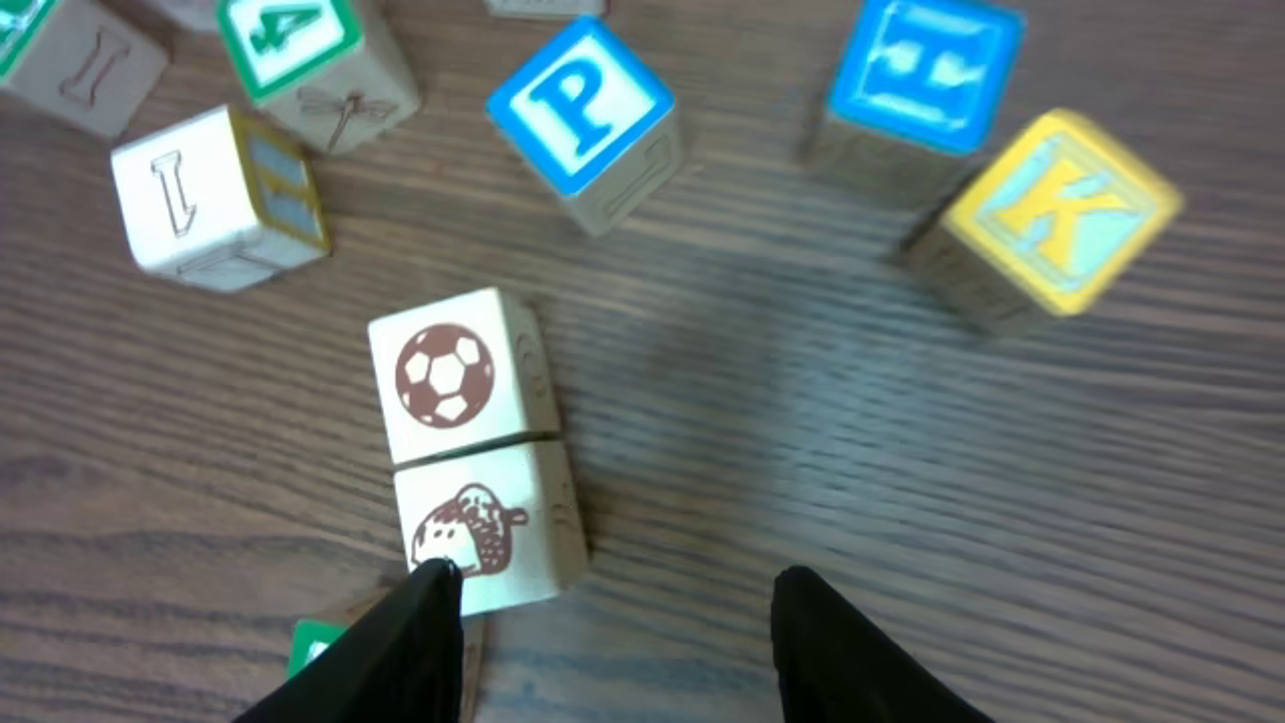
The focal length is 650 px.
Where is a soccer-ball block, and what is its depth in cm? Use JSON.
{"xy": [456, 350], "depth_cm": 13.2}
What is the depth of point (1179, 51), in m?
0.150
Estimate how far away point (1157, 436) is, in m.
0.141
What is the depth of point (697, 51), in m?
0.165
